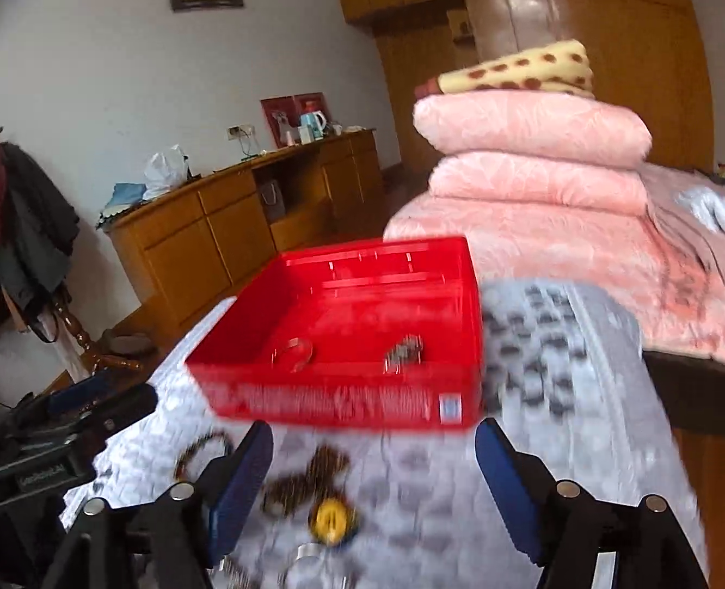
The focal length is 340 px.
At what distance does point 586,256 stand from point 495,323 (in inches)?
16.90

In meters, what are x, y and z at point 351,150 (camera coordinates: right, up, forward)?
(-0.096, 1.173, 2.543)

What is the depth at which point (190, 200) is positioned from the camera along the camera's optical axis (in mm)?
1491

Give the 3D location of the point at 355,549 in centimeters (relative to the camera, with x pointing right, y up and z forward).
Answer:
(-0.6, -15.6, 16.3)

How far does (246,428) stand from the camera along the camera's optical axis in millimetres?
274

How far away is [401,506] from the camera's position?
7.31 inches

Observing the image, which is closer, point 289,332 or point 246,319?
point 246,319

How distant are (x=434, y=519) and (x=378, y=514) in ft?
0.122

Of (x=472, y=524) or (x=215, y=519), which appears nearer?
(x=215, y=519)

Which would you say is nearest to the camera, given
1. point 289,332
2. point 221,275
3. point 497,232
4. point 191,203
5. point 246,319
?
point 246,319

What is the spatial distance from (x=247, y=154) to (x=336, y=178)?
698mm

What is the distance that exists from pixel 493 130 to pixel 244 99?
214.7cm

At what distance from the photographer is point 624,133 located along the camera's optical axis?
56.1 cm

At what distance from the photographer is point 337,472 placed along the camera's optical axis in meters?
0.217

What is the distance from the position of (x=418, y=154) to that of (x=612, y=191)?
11.764ft

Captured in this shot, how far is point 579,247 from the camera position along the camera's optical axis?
1.962ft

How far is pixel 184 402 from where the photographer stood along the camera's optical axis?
323mm

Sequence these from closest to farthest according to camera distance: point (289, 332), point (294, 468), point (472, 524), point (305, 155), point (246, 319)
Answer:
point (472, 524)
point (294, 468)
point (246, 319)
point (289, 332)
point (305, 155)

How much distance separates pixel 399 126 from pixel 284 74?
1857 millimetres

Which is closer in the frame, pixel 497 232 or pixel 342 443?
pixel 342 443

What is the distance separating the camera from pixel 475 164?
0.836m

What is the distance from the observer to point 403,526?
0.172 metres

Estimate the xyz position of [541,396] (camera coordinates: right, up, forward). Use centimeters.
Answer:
(14.6, -8.0, 23.5)
